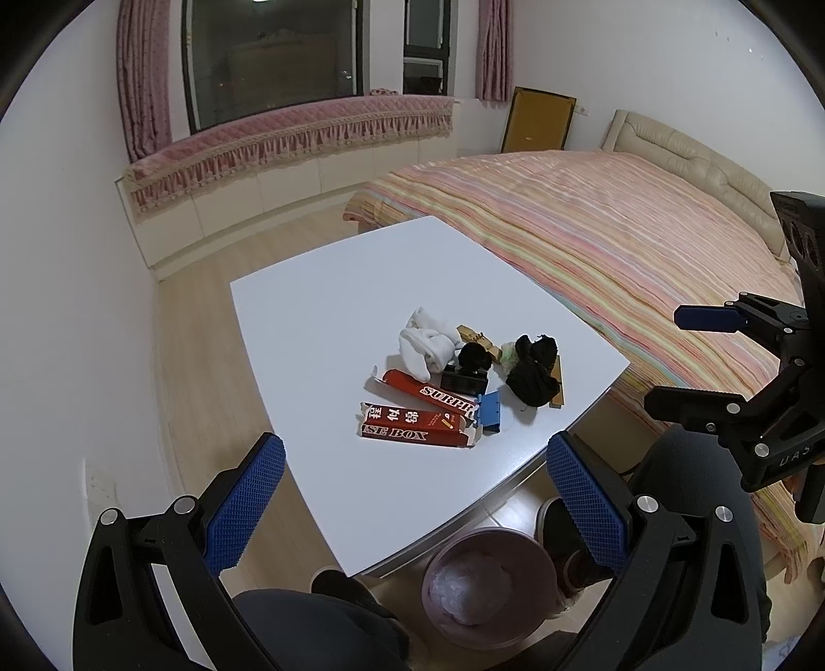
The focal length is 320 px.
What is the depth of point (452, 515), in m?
0.205
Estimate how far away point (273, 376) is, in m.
0.284
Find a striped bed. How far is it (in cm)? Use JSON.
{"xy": [593, 233], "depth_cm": 66.8}
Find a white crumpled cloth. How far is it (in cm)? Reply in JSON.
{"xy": [426, 349], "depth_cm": 27.3}
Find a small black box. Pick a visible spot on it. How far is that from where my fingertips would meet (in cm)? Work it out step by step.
Where the fingertips would meet: at (416, 433), depth ≈ 13.1 cm
Small black box: at (464, 382), depth ≈ 27.3 cm
Forward = object depth - fingertip depth = 27.3 - 13.1 = 14.2 cm
Right of the fingertips ≈ 4.2 cm
Down from the fingertips ≈ -0.7 cm
Total distance = sqrt(forward^2 + right^2 + down^2) = sqrt(14.2^2 + 4.2^2 + (-0.7)^2) = 14.8 cm
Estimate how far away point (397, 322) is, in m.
0.334
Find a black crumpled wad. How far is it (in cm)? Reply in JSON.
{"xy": [534, 380], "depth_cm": 25.7}
